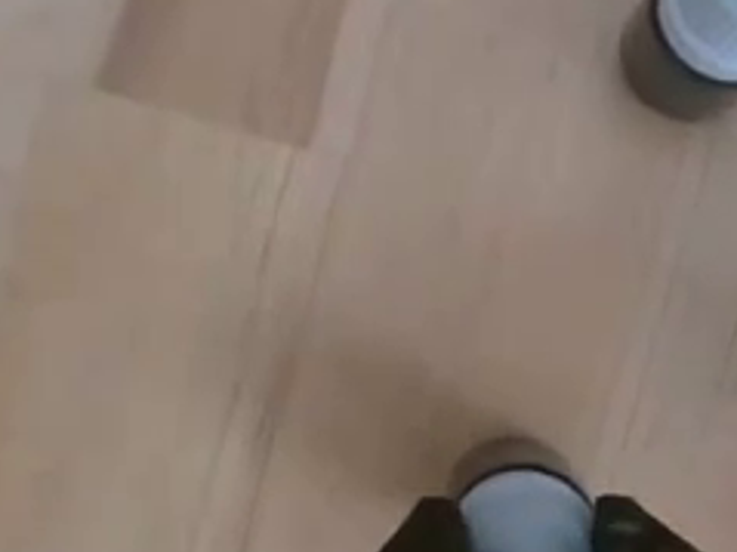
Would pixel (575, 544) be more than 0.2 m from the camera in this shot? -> No.
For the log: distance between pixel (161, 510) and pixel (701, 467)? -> 0.076 m.
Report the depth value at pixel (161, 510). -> 0.141 m.
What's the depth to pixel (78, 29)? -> 0.143 m.
